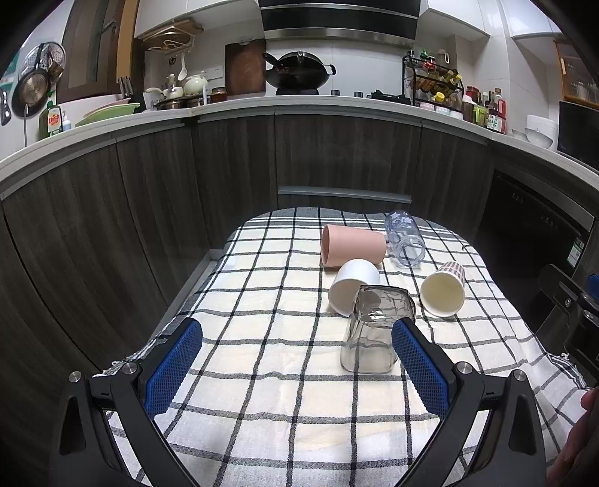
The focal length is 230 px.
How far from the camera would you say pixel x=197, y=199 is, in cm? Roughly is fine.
roughly 99 cm

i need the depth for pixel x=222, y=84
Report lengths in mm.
roughly 1121 mm

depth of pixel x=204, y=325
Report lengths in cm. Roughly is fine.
roughly 29 cm

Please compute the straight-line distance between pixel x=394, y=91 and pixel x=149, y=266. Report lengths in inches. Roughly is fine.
roughly 62 in

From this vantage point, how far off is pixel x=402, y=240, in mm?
roughly 391 mm

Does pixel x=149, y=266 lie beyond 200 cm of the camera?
no

